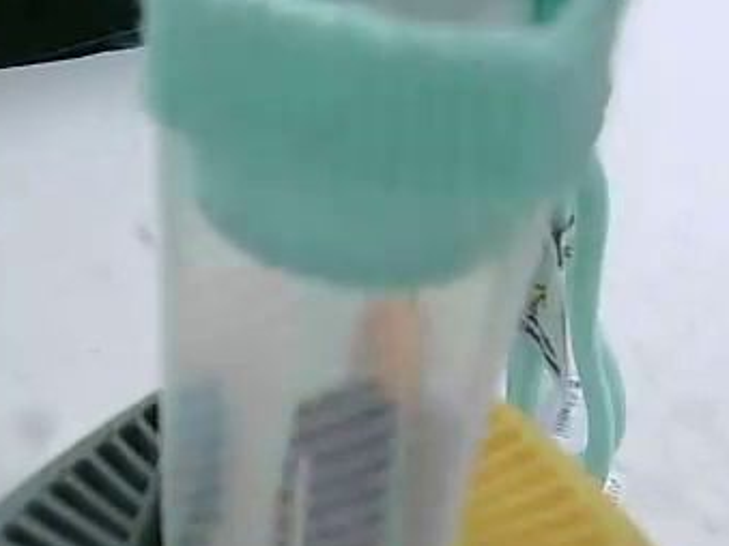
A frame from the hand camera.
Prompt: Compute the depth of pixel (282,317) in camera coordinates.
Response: 3.4 in

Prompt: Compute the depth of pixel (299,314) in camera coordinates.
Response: 3.4 in

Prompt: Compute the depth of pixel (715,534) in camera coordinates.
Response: 11.9 in

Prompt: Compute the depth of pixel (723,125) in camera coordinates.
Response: 19.5 in

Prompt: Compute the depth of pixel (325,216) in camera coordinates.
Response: 3.1 in

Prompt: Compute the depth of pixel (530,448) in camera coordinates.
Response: 4.8 in

